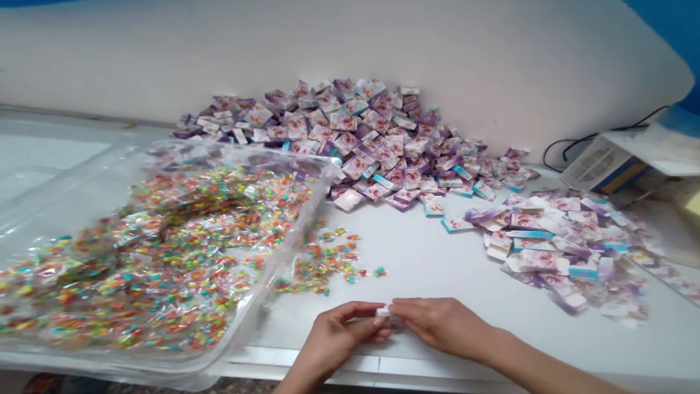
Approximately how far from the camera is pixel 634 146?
0.493 m

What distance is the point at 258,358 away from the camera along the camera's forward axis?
0.326 meters

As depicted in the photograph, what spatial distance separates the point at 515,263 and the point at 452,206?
213mm

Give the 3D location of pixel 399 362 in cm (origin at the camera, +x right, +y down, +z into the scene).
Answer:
(6.5, 29.9, 30.7)

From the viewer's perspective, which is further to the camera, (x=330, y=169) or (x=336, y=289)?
(x=330, y=169)

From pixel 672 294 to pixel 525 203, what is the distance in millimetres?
347

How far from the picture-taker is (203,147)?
672 mm

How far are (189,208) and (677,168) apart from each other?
92.4cm

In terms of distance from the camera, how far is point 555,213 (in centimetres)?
46.4

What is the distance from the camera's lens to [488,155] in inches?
29.98

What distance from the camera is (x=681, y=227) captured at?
19.57 inches

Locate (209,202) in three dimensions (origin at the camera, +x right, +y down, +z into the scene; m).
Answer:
(-0.243, 0.019, 0.511)

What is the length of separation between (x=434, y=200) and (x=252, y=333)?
0.450 m

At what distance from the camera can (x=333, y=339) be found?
26.6 cm

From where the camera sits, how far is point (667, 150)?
44.4 cm

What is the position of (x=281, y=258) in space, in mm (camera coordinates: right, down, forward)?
(-114, 141, 448)

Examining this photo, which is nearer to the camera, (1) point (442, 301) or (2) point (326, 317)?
(1) point (442, 301)

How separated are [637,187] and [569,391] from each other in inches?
31.98

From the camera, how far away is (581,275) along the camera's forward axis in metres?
0.352

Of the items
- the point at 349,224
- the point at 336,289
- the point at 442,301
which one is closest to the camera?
the point at 442,301

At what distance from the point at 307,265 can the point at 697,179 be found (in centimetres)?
94.9

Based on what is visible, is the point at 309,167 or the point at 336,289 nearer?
the point at 336,289

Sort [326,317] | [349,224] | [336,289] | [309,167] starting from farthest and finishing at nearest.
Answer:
[309,167]
[349,224]
[336,289]
[326,317]
